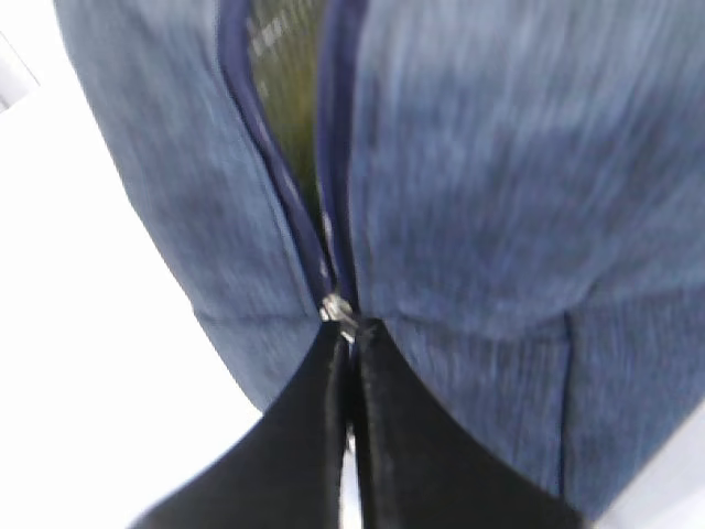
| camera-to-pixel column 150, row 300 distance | 302 mm |
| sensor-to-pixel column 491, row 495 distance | 61 mm |
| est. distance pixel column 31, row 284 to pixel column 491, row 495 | 366 mm |
